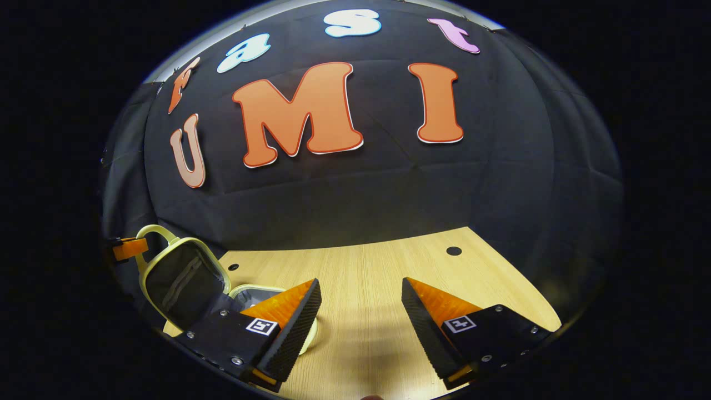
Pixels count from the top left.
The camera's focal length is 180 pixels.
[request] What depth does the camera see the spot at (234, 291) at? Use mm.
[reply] 333 millimeters
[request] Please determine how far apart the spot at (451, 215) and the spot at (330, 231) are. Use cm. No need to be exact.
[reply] 44 centimeters
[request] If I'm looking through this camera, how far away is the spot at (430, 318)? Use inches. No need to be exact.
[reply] 3 inches
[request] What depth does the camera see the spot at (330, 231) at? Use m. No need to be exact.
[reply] 0.59 meters
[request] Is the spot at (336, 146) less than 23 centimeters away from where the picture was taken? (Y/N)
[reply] N
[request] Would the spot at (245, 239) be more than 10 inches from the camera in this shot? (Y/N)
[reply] Y
